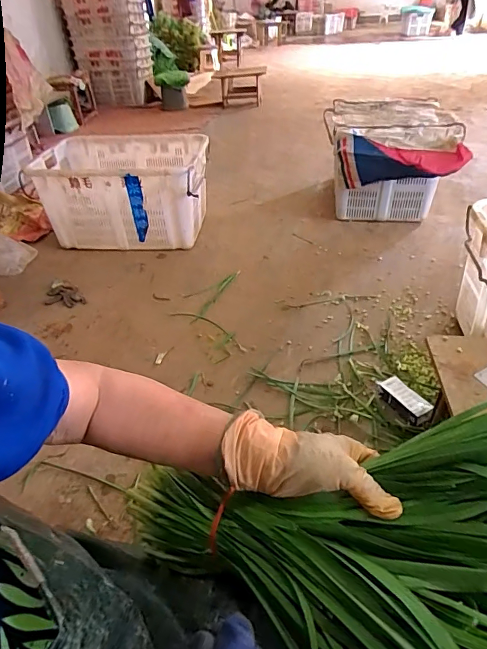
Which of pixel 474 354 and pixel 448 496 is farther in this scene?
pixel 474 354

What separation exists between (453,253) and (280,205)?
0.84 metres

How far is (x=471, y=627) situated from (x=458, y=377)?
0.56 m

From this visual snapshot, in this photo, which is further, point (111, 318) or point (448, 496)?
point (111, 318)

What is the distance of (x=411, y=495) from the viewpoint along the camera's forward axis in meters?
0.34

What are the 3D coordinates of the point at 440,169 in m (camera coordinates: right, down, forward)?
(0.730, -0.573, 1.545)

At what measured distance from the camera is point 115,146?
1.94 meters

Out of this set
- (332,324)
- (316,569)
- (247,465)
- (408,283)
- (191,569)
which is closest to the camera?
(316,569)

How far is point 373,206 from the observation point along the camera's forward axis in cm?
182.5

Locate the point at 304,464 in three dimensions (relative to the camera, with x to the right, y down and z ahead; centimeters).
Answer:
(5.0, 11.5, 34.3)

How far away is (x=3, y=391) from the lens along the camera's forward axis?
0.29 m

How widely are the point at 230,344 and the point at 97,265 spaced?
80.5 cm

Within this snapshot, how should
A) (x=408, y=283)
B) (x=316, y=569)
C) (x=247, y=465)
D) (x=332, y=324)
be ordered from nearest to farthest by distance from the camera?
(x=316, y=569)
(x=247, y=465)
(x=332, y=324)
(x=408, y=283)

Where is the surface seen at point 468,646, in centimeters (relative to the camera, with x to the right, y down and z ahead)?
(13.2, 19.0, 24.6)

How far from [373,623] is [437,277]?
145.3 cm

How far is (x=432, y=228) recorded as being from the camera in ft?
5.83

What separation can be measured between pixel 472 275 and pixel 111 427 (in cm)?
108.5

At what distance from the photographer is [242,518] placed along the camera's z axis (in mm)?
368

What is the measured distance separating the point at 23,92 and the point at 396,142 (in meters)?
1.89

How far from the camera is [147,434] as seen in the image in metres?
0.38

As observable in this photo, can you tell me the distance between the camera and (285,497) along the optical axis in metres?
0.37

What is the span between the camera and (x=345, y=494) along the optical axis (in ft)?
1.15

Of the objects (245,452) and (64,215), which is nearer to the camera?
(245,452)
